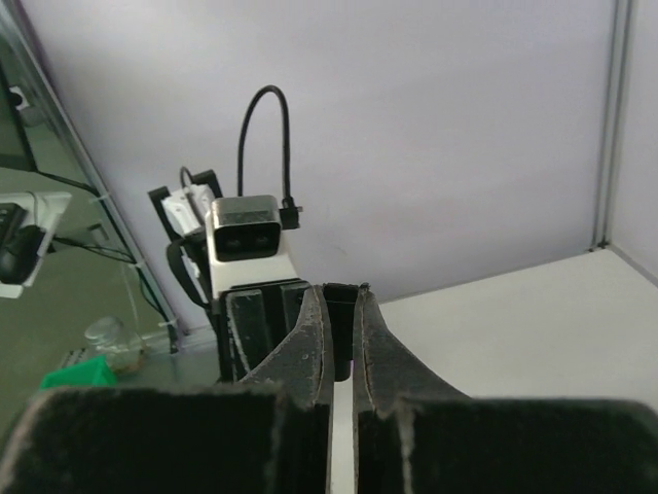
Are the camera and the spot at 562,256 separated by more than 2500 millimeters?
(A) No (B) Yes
(A) No
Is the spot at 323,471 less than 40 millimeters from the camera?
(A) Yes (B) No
(B) No
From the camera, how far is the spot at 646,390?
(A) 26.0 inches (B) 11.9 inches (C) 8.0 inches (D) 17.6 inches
(A) 26.0 inches
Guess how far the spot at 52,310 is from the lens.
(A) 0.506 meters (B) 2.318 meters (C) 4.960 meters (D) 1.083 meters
(D) 1.083 meters
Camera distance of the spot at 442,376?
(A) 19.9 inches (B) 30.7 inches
(B) 30.7 inches
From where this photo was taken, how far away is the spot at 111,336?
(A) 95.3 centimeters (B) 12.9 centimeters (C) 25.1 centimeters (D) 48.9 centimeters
(A) 95.3 centimeters
